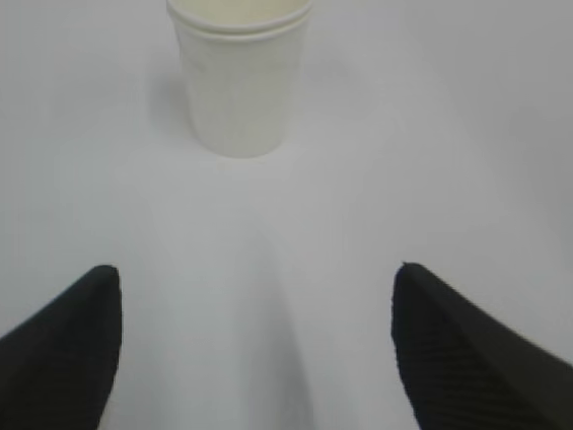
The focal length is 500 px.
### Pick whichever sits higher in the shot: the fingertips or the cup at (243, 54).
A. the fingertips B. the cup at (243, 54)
B

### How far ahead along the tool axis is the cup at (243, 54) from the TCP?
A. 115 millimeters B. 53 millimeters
A

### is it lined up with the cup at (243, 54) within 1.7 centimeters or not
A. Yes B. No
B

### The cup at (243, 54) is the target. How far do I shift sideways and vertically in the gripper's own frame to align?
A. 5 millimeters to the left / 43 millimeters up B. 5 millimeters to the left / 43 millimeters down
A

